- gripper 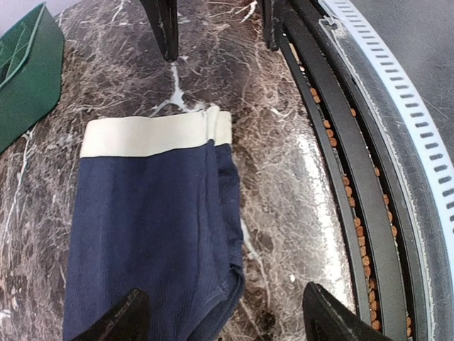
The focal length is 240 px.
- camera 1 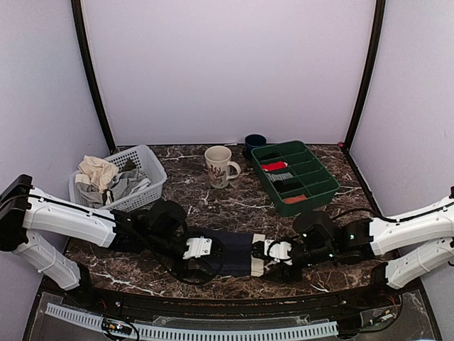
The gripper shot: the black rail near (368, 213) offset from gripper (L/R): right 0.107 meters
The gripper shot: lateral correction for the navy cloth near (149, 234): left
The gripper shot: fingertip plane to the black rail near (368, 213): 0.068 meters
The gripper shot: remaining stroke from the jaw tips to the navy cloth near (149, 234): 0.073 meters
